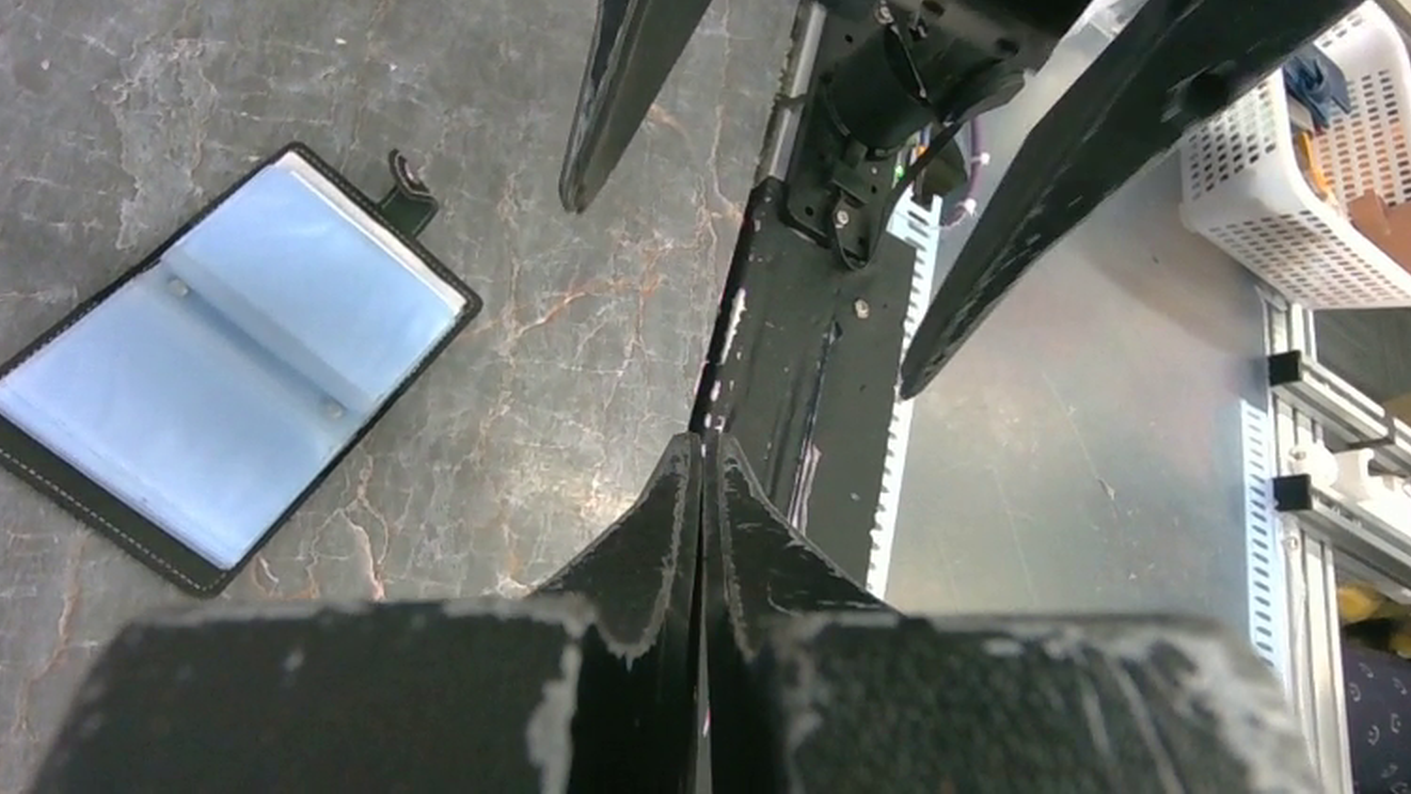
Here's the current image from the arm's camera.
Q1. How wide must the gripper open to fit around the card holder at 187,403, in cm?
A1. 10.5 cm

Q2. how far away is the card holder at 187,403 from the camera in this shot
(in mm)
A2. 296 mm.

